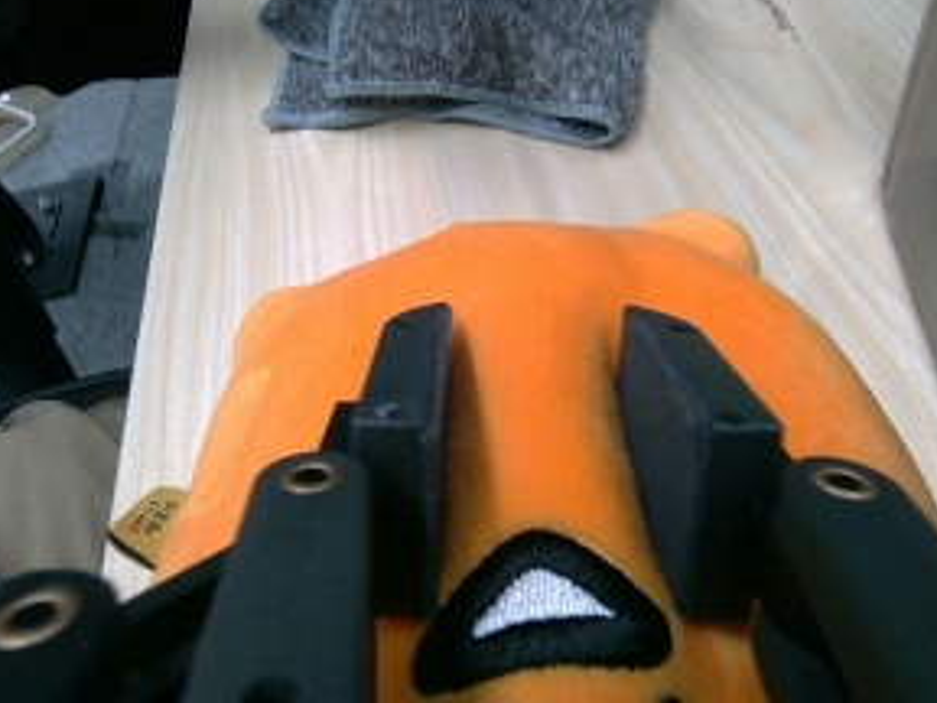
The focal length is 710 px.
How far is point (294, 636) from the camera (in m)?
0.051
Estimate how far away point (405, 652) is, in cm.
7.2
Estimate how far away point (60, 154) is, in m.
1.482
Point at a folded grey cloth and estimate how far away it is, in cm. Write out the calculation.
Position in the image: (492, 21)
Edge pixels: (268, 35), (645, 35)
Size in the image = 645 - 268 = 377 px
Physical size ~ 15.3 cm
Distance from the camera = focal length * physical size / size in the image = 710 * 15.3 / 377 = 28.8 cm
